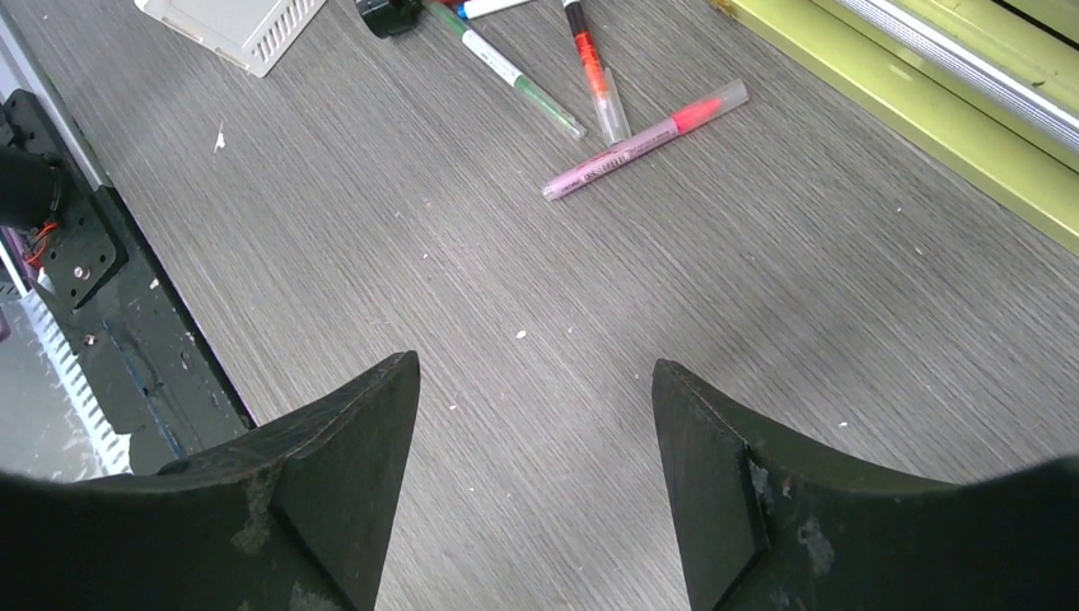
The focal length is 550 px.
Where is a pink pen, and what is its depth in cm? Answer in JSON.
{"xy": [728, 98], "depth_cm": 28.4}
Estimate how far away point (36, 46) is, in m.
0.477
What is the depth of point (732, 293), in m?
0.288
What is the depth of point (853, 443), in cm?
26.7
